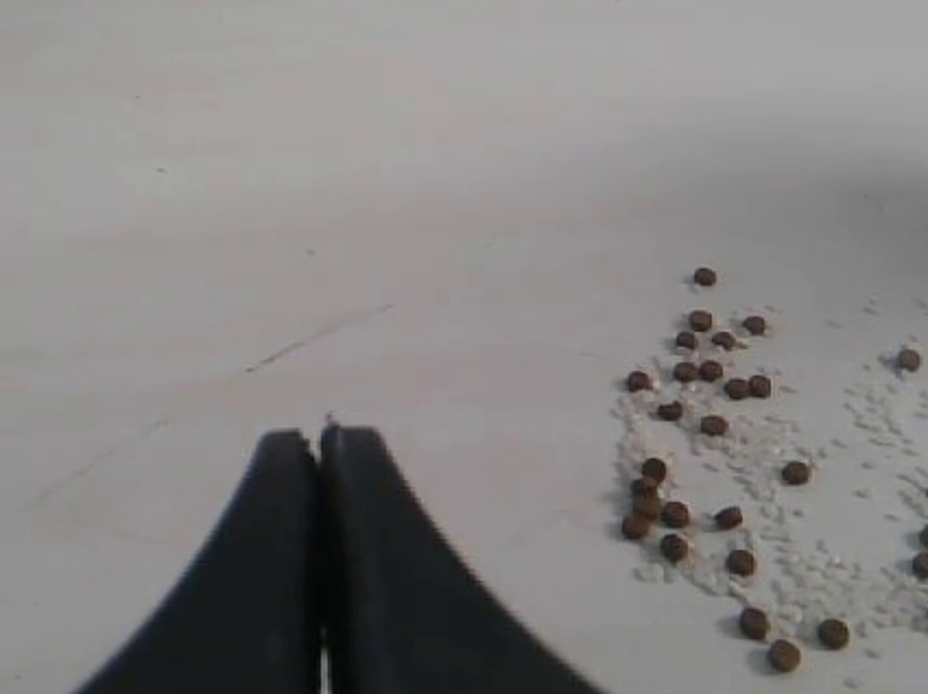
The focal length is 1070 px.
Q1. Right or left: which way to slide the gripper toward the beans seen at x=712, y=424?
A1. right

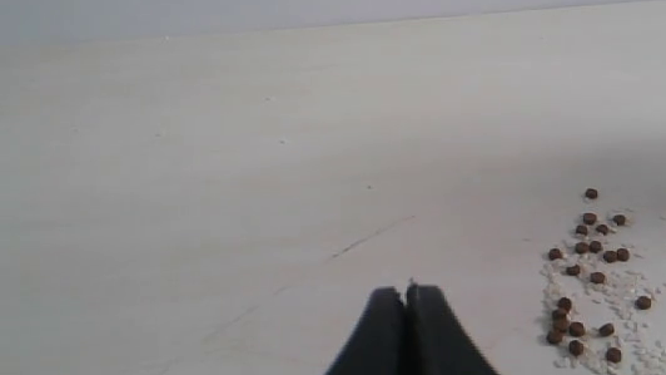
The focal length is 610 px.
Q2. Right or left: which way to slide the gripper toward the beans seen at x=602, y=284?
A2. right

